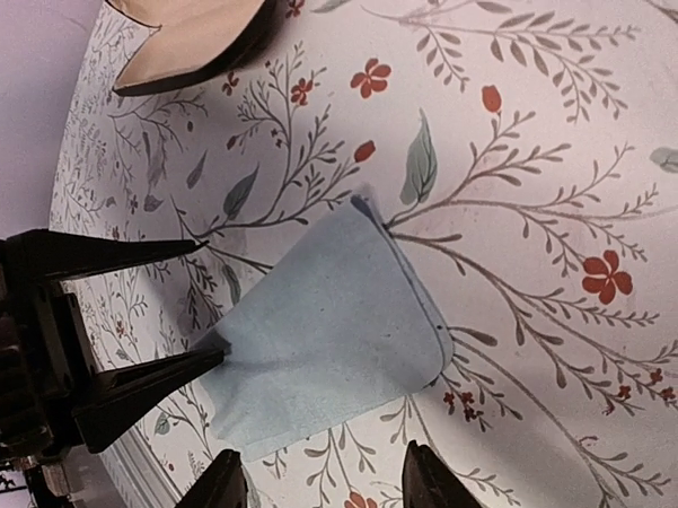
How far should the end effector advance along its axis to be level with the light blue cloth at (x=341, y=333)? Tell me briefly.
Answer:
5.5 centimeters forward.
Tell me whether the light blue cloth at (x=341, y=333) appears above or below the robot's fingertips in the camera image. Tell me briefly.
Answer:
The light blue cloth at (x=341, y=333) appears above the robot's fingertips in the camera image.
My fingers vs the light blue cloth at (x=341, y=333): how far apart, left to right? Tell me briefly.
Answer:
Roughly 0.7 centimeters to the right.
